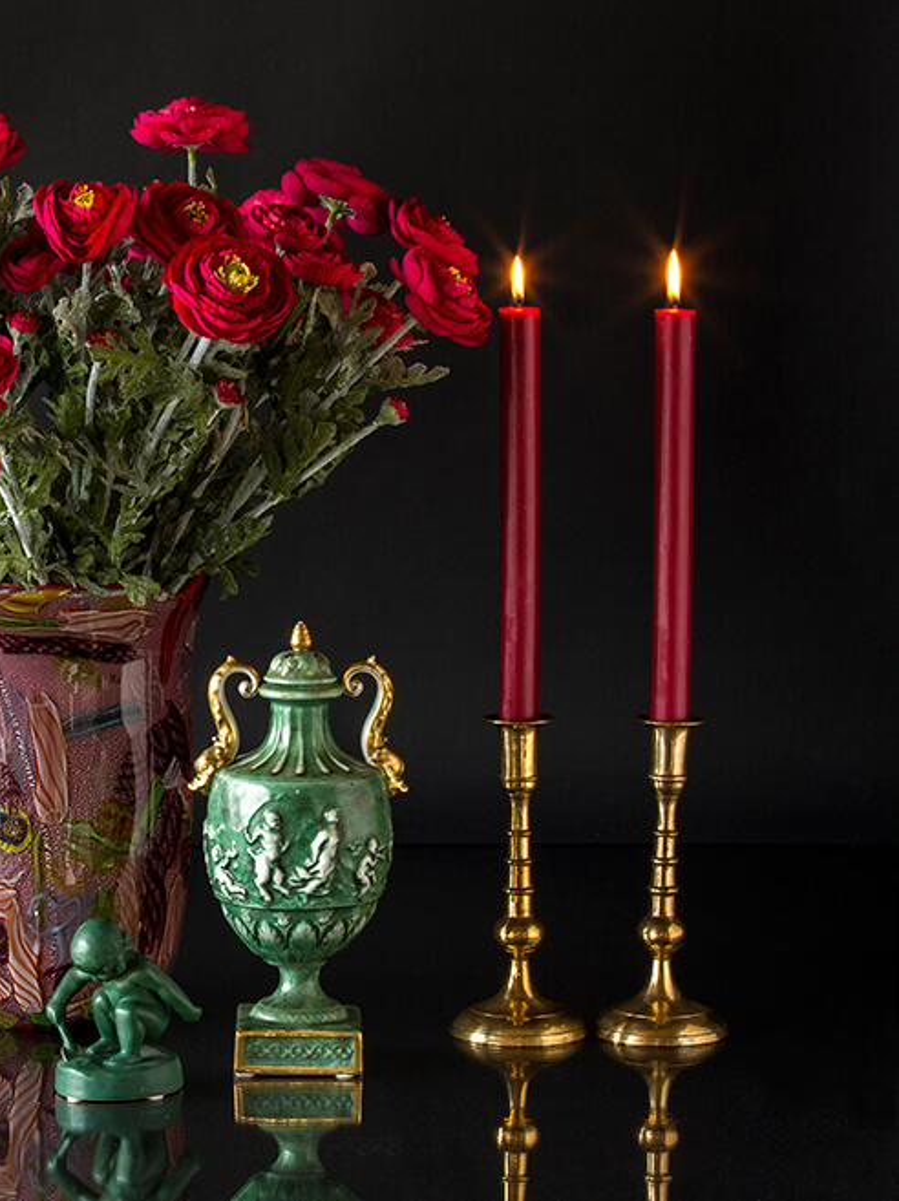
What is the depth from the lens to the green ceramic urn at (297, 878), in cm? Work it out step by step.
Edges: (305, 625), (234, 1068)
Actual size across the view ≈ 24.8 cm
Size in pixels = √((305 - 234)² + (1068 - 625)²) = 449 px
Focal length ≈ 3620 px
Depth = focal length × actual size / size in pixels = 3620 × 24.8 / 449 = 199.9 cm
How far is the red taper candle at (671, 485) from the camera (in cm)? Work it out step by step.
Edges: (677, 254), (668, 724)
Actual size across the view ≈ 26.6 cm
Size in pixels = √((677 - 668)² + (724 - 254)²) = 470 px
Depth = focal length × actual size / size in pixels = 3620 × 26.6 / 470 = 204.9 cm
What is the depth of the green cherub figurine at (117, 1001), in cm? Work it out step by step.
Edges: (104, 918), (104, 1102)
Actual size across the view ≈ 10.0 cm
Size in pixels = 1102 - 918 = 184 px
Depth = focal length × actual size / size in pixels = 3620 × 10.0 / 184 = 196.7 cm
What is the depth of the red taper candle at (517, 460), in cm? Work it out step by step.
Edges: (520, 258), (517, 721)
Actual size across the view ≈ 26.3 cm
Size in pixels = √((520 - 517)² + (721 - 258)²) = 463 px
Depth = focal length × actual size / size in pixels = 3620 × 26.3 / 463 = 205.6 cm
